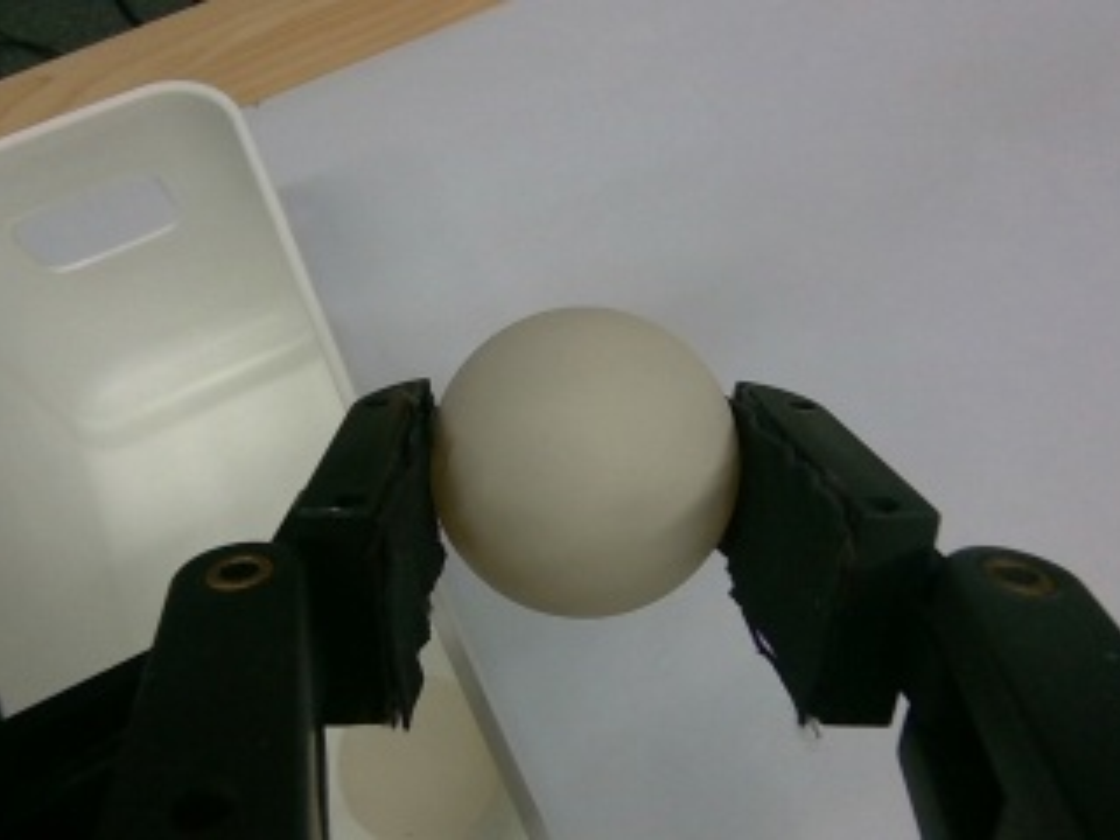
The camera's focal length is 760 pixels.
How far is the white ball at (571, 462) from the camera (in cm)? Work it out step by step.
True span ≈ 3.8 cm
Edge pixels: (435, 462), (736, 462)
Span in the image = 736 - 435 = 301 px
Distance from the camera = focal length * true span / span in the image = 760 * 3.8 / 301 = 9.6 cm
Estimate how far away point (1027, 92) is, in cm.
28.7
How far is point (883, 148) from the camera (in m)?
0.28
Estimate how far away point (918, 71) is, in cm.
29.4
